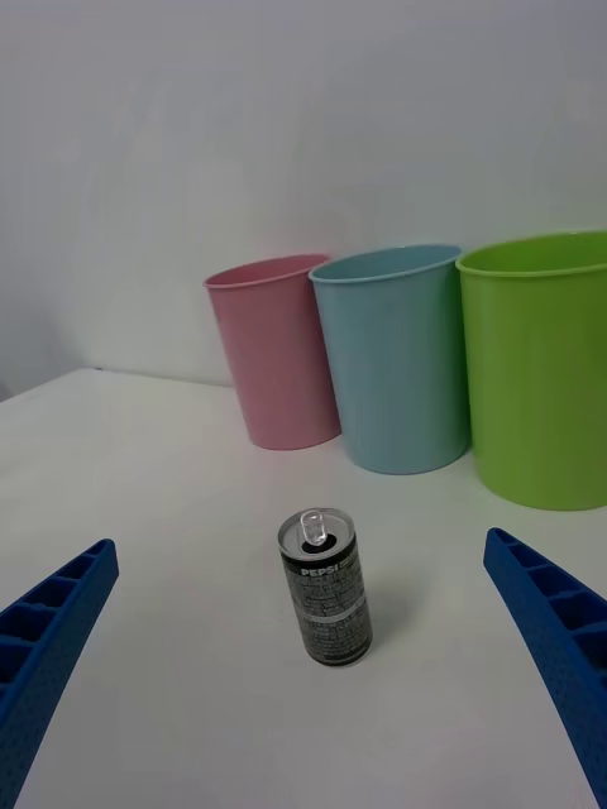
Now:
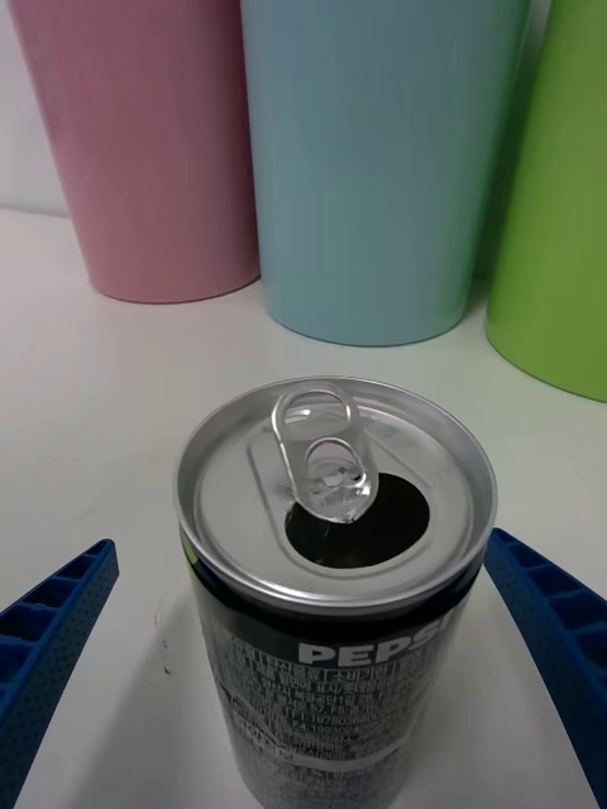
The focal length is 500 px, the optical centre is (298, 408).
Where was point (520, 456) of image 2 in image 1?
[463, 539]
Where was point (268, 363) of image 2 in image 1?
[343, 487]
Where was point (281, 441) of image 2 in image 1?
[303, 526]
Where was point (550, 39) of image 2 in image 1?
[462, 331]
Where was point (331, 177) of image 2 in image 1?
[367, 394]
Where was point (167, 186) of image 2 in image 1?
[290, 392]
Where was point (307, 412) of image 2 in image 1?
[312, 518]
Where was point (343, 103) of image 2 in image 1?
[367, 364]
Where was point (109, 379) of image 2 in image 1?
[260, 498]
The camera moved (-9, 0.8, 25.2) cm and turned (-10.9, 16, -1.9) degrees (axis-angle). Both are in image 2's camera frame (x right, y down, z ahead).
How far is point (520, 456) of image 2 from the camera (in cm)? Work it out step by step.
Match in image 1: (463, 539)
Lens distortion: small
With the camera's turn undone = (463, 539) rotated by (10.9, -16, 1.9) degrees = (312, 439)
Shift in x = 312 - 520 = -208 px
Pixels from centre = 312 - 298 = 14 px
Depth = (focal length * move right - pixels from centre * move ahead) / shift = (500 * (-9) - 14 * 25.2) / (-208) = (-4500 - 352.8) / (-208) = -4852.8 / (-208) = 23.3 cm
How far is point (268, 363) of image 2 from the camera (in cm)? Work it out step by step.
Match in image 1: (343, 487)
Lens distortion: small
With the camera's turn undone = (343, 487) rotated by (10.9, -16, 1.9) degrees = (201, 390)
Shift in x = 201 - 268 = -67 px
Pixels from centre = 201 - 298 = -97 px
Depth = (focal length * move right - pixels from centre * move ahead) / shift = (500 * (-9) - (-97) * 25.2) / (-67) = (-4500 - (-2444.4)) / (-67) = -2055.6 / (-67) = 30.7 cm
